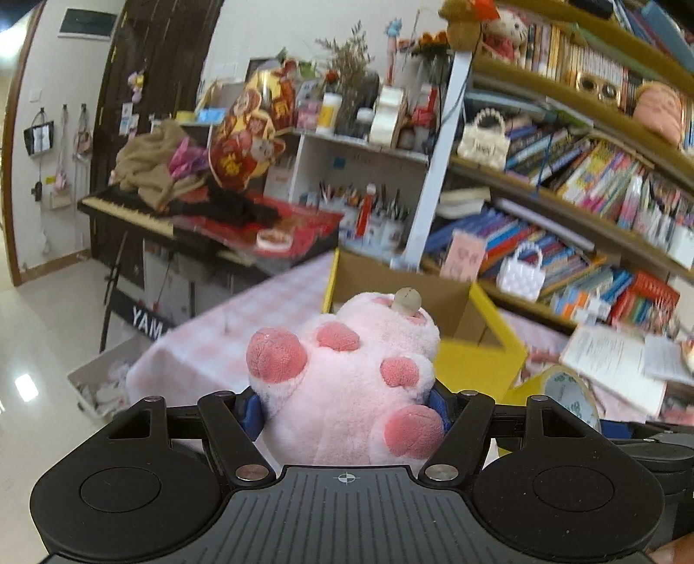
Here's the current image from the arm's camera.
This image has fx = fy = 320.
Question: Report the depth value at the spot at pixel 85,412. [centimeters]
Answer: It's about 87.1 cm away.

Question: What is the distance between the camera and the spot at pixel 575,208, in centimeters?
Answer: That's 65.4 cm.

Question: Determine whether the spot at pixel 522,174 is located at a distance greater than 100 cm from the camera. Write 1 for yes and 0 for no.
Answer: 0

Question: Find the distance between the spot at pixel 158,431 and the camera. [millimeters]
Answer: About 70 mm from the camera.

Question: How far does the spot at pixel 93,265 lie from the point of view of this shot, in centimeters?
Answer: Maybe 185.0 cm.

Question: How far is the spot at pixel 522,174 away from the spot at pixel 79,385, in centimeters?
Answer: They're about 161.7 cm apart.

